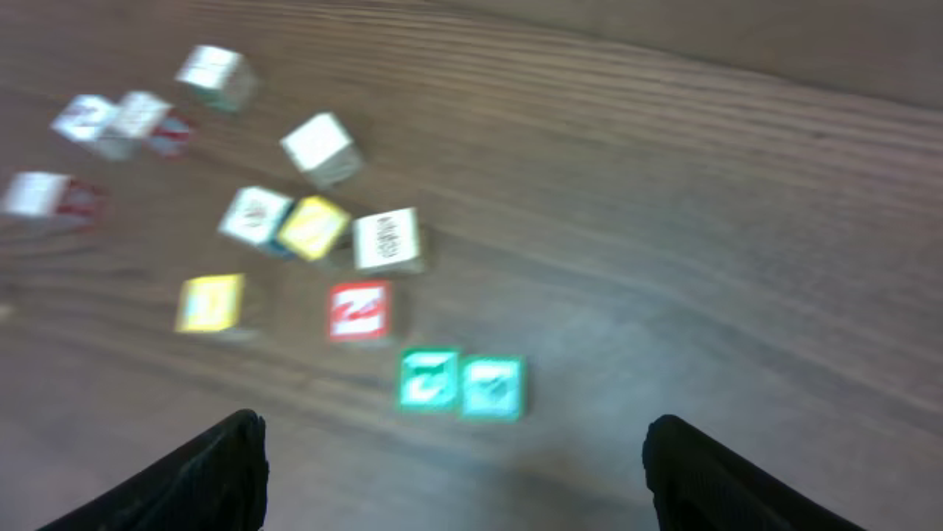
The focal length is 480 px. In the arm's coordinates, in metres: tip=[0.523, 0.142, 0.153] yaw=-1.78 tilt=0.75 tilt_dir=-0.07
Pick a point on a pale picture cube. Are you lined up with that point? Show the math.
Pale picture cube: at (318, 146)
Going straight down, the gripper lands at: (508, 426)
Offset right in the image ≈ -0.107 m
Offset up in the image ≈ 0.158 m
Image right, in the arm's axes = (cos(yaw), sin(yaw)) = (cos(-1.78), sin(-1.78)) = (-0.208, -0.978)
Image up, in the arm's axes = (-sin(yaw), cos(yaw)) = (0.978, -0.208)
Move = offset right × image right + offset up × image up = -0.107 × (-0.208, -0.978) + 0.158 × (0.978, -0.208) = (0.177, 0.072) m
New position = tip + move = (0.523, 0.142) + (0.177, 0.072) = (0.700, 0.214) m
Distance to move = √(0.177² + 0.072²) = 0.191 m
Lined up (within 0.02 m)? 0.191 ≥ 0.02, so no
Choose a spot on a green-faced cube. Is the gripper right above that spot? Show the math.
Green-faced cube: at (492, 375)
Going straight down, the gripper lands at: (508, 426)
Offset right in the image ≈ -0.005 m
Offset up in the image ≈ 0.023 m
Image right, in the arm's axes = (cos(yaw), sin(yaw)) = (cos(-1.78), sin(-1.78)) = (-0.208, -0.978)
Image up, in the arm's axes = (-sin(yaw), cos(yaw)) = (0.978, -0.208)
Move = offset right × image right + offset up × image up = -0.005 × (-0.208, -0.978) + 0.023 × (0.978, -0.208) = (0.024, 0.000) m
New position = tip + move = (0.523, 0.142) + (0.024, 0.000) = (0.547, 0.142) m
Distance to move = √(0.024² + 0.000²) = 0.024 m
Lined up (within 0.02 m)? 0.024 ≥ 0.02, so no
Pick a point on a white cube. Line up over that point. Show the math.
White cube: at (388, 235)
Going straight down, the gripper lands at: (508, 426)
Offset right in the image ≈ -0.061 m
Offset up in the image ≈ 0.100 m
Image right, in the arm's axes = (cos(yaw), sin(yaw)) = (cos(-1.78), sin(-1.78)) = (-0.208, -0.978)
Image up, in the arm's axes = (-sin(yaw), cos(yaw)) = (0.978, -0.208)
Move = offset right × image right + offset up × image up = -0.061 × (-0.208, -0.978) + 0.100 × (0.978, -0.208) = (0.110, 0.039) m
New position = tip + move = (0.523, 0.142) + (0.110, 0.039) = (0.633, 0.181) m
Distance to move = √(0.110² + 0.039²) = 0.117 m
Already lined up (within 0.02 m)? 0.117 ≥ 0.02, so no
